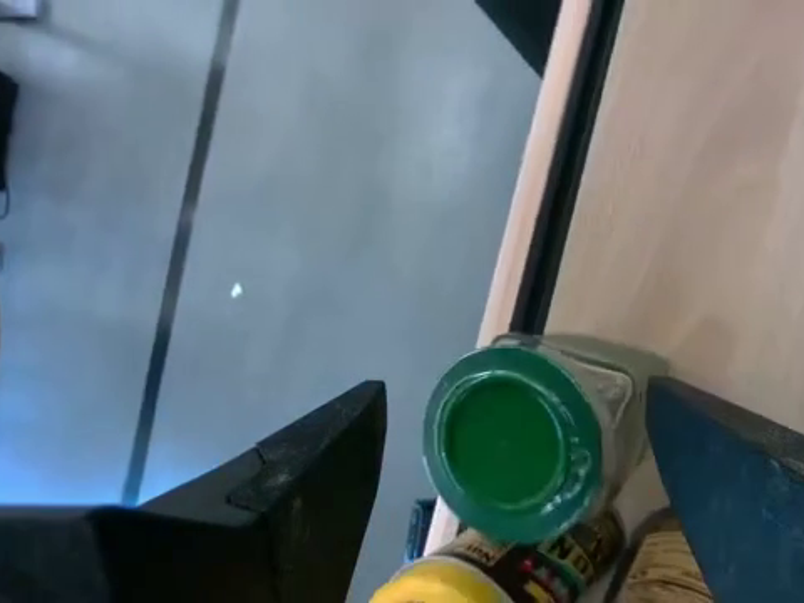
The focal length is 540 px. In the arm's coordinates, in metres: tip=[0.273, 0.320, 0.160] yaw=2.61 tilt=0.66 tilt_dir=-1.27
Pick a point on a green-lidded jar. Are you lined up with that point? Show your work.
Green-lidded jar: at (508, 444)
Going straight down, the gripper lands at: (540, 396)
Error right in the image ≈ -0.007 m
Error up in the image ≈ -0.011 m
Image right, in the arm's axes = (cos(yaw), sin(yaw)) = (cos(2.61), sin(2.61)) = (-0.862, 0.507)
Image up, in the arm's axes = (-sin(yaw), cos(yaw)) = (-0.507, -0.862)
Move = error right × image right + error up × image up = -0.007 × (-0.862, 0.507) + (-0.011) × (-0.507, -0.862) = (0.012, 0.006) m
Goal = tip + move = (0.273, 0.320) + (0.012, 0.006) = (0.285, 0.326) m
Length of the move = √(0.012² + 0.006²) = 0.013 m
Lined up (within 0.02 m)? 0.013 < 0.02, so yes
